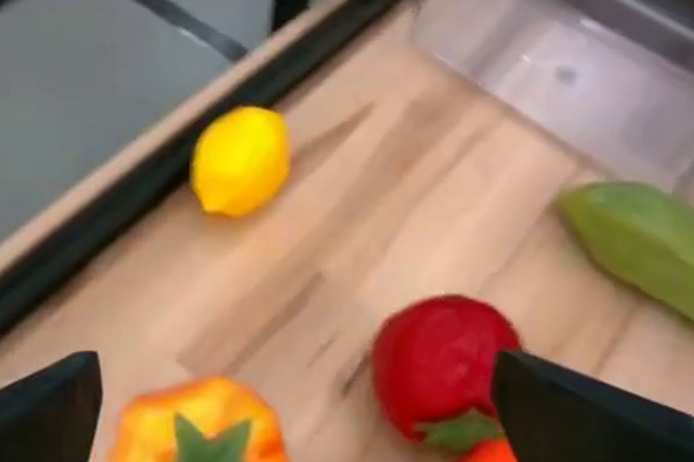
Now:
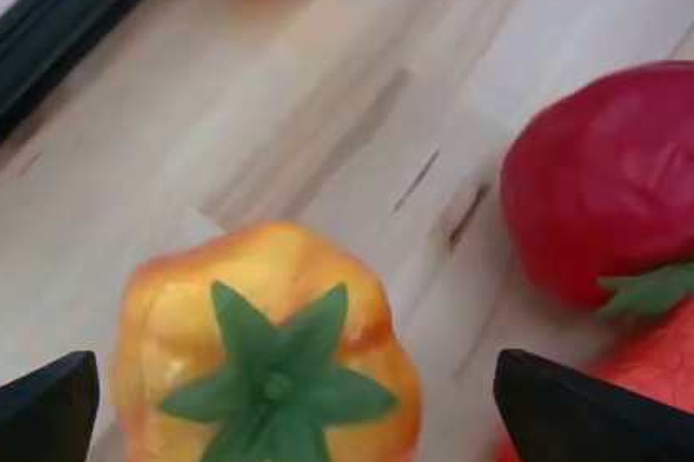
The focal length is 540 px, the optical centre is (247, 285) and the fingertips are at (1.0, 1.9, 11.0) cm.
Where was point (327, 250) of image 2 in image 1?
[244, 397]
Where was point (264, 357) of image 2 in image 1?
[200, 458]
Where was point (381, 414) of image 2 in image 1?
out of view
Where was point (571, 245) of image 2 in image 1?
[402, 401]
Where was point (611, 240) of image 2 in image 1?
[421, 399]
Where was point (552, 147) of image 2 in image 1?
[396, 337]
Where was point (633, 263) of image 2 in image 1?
[431, 415]
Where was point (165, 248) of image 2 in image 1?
[149, 385]
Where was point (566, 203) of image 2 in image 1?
[403, 373]
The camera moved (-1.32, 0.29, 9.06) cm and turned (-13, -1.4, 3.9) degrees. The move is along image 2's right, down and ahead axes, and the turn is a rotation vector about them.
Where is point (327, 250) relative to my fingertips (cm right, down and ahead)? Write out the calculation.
Same point in image 1: (244, 397)
Lens distortion: small
Corrected for the turn = (244, 397) rotated by (13, 1.4, -3.9) degrees = (261, 273)
Parallax in x = 261 − 327 = -66 px
Pixels from centre = 261 − 247 = 14 px
Depth = (focal length × move right − pixels from centre × move ahead) ÷ parallax = (540 × (-1.32) − 14 × 9.06) ÷ (-66) = (-712.8 − 126.84) ÷ (-66) = -839.64 ÷ (-66) = 12.7 cm
Right of the camera = (x − centre x) × depth ÷ focal length = (327 − 247) × 12.7 ÷ 540 = 1.9 cm
Down from the camera = (y − centre y) × depth ÷ focal length = (250 − 285) × 12.7 ÷ 540 = -0.8 cm
Offset = (right, down, depth) − fingertips = (1.9, -0.8, 12.7) − (1.0, 1.9, 11.0) = (0.9, -2.7, 1.7) cm
Between the fingers? no
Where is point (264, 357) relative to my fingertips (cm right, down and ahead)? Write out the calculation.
Same point in image 1: (200, 458)
Lens distortion: small
Corrected for the turn = (200, 458) rotated by (13, 1.4, -3.9) degrees = (222, 332)
Parallax in x = 222 − 264 = -42 px
Pixels from centre = 222 − 247 = -25 px
Depth = (focal length × move right − pixels from centre × move ahead) ÷ parallax = (540 × (-1.32) − (-25) × 9.06) ÷ (-42) = (-712.8 − (-226.5)) ÷ (-42) = -486.3 ÷ (-42) = 11.6 cm
Right of the camera = (x − centre x) × depth ÷ focal length = (264 − 247) × 11.6 ÷ 540 = 0.4 cm
Down from the camera = (y − centre y) × depth ÷ focal length = (357 − 285) × 11.6 ÷ 540 = 1.5 cm
Offset = (right, down, depth) − fingertips = (0.4, 1.5, 11.6) − (1.0, 1.9, 11.0) = (-0.6, -0.4, 0.6) cm
Between the fingers? maybe
